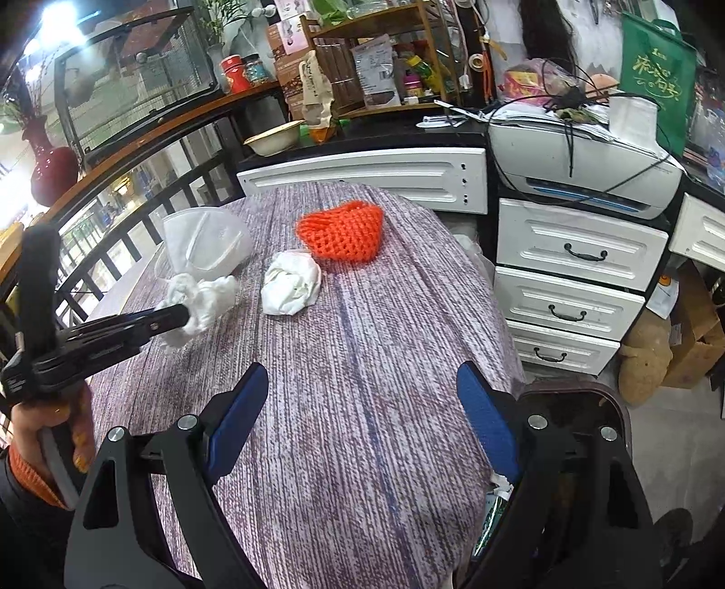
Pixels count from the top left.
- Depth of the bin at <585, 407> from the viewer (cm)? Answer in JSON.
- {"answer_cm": 27.1}
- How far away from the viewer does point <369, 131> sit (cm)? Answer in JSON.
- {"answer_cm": 60.2}
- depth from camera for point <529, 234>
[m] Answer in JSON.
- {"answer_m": 0.519}
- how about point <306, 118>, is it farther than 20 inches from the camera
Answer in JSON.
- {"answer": true}
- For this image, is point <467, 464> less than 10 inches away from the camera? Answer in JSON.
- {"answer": true}
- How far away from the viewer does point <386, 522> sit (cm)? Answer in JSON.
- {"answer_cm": 11.1}
